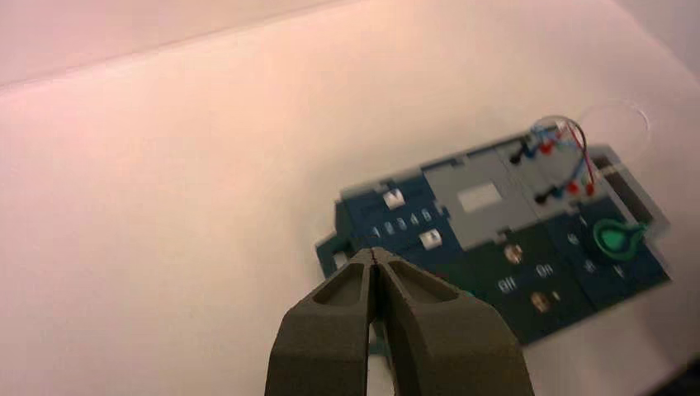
Say the depth of point x=405, y=363. Answer in cm. Answer in JSON.
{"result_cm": 10.5}
Point x=241, y=61 — depth? Answer in cm. Answer in JSON.
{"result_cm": 58.7}
Point x=354, y=209 closer than 20 centimeters to the lens? Answer in JSON.
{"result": false}
How far from the camera would you say point x=659, y=218 is? Answer in cm. Answer in JSON.
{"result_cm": 41.2}
What is the true 3D distance from point x=508, y=79 to point x=354, y=209? Answer in cm. Answer in JSON.
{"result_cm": 39.4}
Point x=508, y=79 — depth? Answer in cm. Answer in JSON.
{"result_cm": 60.0}
How far away does point x=603, y=180 sit from the point where this was shot? Answer in cm. Answer in JSON.
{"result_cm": 43.1}
